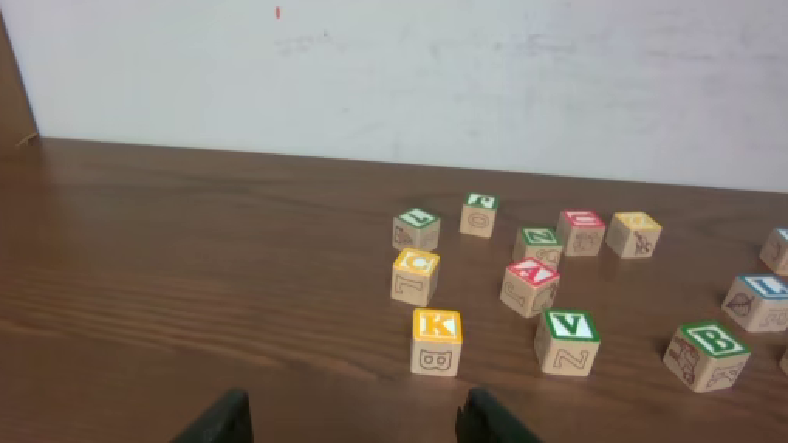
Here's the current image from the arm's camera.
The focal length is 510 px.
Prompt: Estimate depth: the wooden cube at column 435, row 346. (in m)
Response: About 0.310 m from the camera.

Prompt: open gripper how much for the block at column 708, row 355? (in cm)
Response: The block at column 708, row 355: about 4.6 cm.

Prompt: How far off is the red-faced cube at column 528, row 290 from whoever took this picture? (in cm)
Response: Roughly 36.1 cm from the viewpoint.

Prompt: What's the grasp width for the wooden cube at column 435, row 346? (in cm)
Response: roughly 3.0 cm

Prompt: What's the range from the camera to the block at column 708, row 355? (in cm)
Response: It's about 30.0 cm away.

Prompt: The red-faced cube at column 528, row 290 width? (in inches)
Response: I'd put it at 1.6 in.

